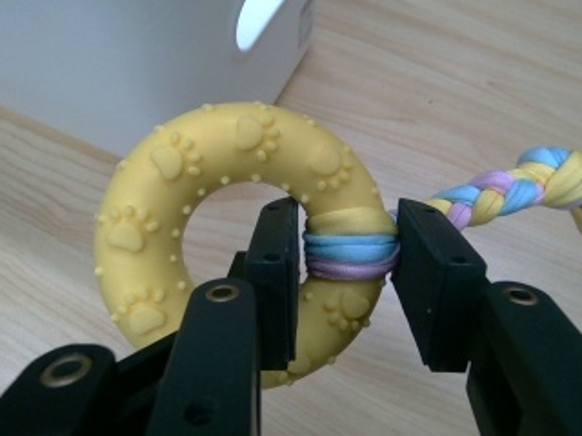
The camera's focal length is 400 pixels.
more distant: pixel [339, 249] or pixel [30, 336]: pixel [30, 336]
viewer distance to pixel [219, 208]: 25cm
range to pixel [275, 71]: 24cm
pixel [19, 80] vs pixel [439, 166] closest: pixel [19, 80]
